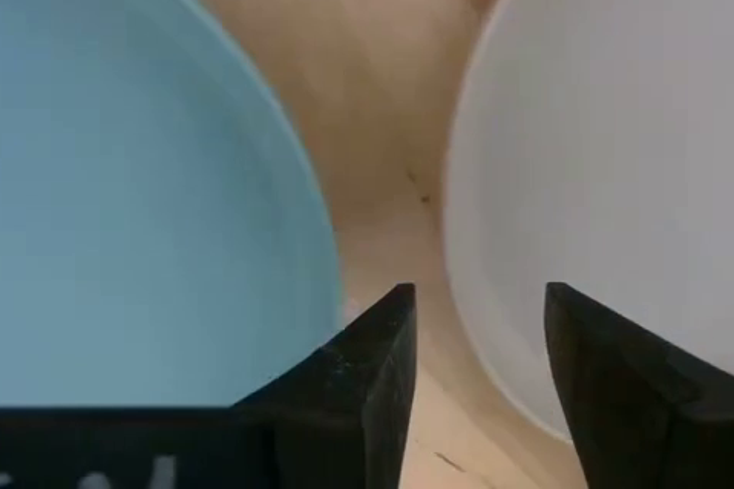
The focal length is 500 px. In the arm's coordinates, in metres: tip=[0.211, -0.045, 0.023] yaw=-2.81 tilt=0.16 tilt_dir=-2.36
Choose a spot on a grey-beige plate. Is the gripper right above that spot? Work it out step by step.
Grey-beige plate: at (719, 167)
Spot straight below the gripper: (456, 237)
Offset right in the image ≈ 0.086 m
Offset up in the image ≈ 0.018 m
Image right, in the arm's axes = (cos(yaw), sin(yaw)) = (cos(-2.81), sin(-2.81)) = (-0.946, -0.326)
Image up, in the arm's axes = (-sin(yaw), cos(yaw)) = (0.326, -0.946)
Move = offset right × image right + offset up × image up = 0.086 × (-0.946, -0.326) + 0.018 × (0.326, -0.946) = (-0.075, -0.045) m
New position = tip + move = (0.211, -0.045) + (-0.075, -0.045) = (0.136, -0.090) m
Distance to move = √((-0.075)² + (-0.045)²) = 0.087 m
Lined up (within 0.02 m)? 0.087 ≥ 0.02, so no
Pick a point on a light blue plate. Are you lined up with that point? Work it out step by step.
Light blue plate: at (106, 200)
Spot straight below the gripper: (456, 237)
Offset right in the image ≈ -0.094 m
Offset up in the image ≈ 0.016 m
Image right, in the arm's axes = (cos(yaw), sin(yaw)) = (cos(-2.81), sin(-2.81)) = (-0.946, -0.326)
Image up, in the arm's axes = (-sin(yaw), cos(yaw)) = (0.326, -0.946)
Move = offset right × image right + offset up × image up = -0.094 × (-0.946, -0.326) + 0.016 × (0.326, -0.946) = (0.094, 0.016) m
New position = tip + move = (0.211, -0.045) + (0.094, 0.016) = (0.305, -0.029) m
Distance to move = √(0.094² + 0.016²) = 0.095 m
Lined up (within 0.02 m)? 0.095 ≥ 0.02, so no
